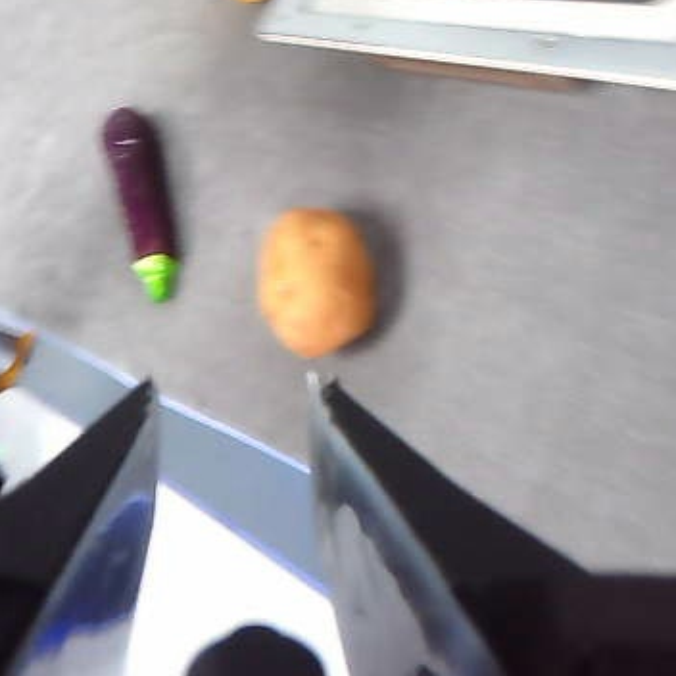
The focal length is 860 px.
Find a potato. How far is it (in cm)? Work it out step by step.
Location: (313, 277)
Edges: (316, 210), (316, 356)
Apparent size = 356 − 210 = 146 px
Real size ≈ 8.4 cm
Distance = focal length × real size ÷ apparent size = 860 × 8.4 ÷ 146 = 49.5 cm
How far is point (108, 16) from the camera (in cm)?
79.7
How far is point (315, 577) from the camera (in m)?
0.47
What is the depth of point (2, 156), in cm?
81.9
